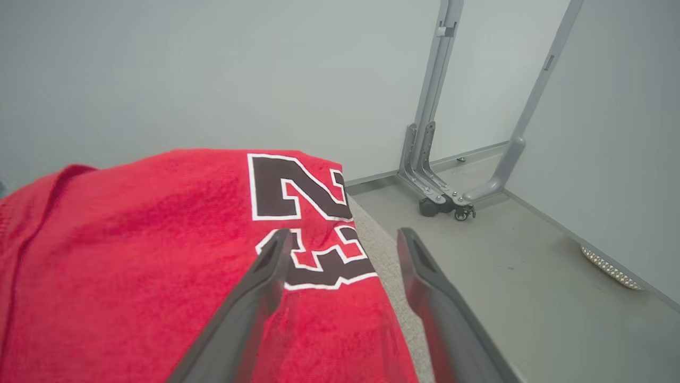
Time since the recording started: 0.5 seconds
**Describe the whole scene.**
A red piece of fabric with the number 23 in black and white lies in front of two dark gripper fingers. Behind it are pale grey panels on metal frames with small dark wheels, standing on a grey floor. A light-coloured object with a dotted surface sits at the base of the panel on the right.

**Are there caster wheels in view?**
Yes, near the floor.

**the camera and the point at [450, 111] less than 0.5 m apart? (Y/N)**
N

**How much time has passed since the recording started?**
0.5 seconds have passed since the recording started.

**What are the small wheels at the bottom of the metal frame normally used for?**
Rolling the frame around.

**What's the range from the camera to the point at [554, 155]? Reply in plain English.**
Its depth is about 0.675 m.

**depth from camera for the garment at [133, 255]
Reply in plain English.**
Around 0.114 m.

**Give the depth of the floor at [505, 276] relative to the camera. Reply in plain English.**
Around 0.692 m.

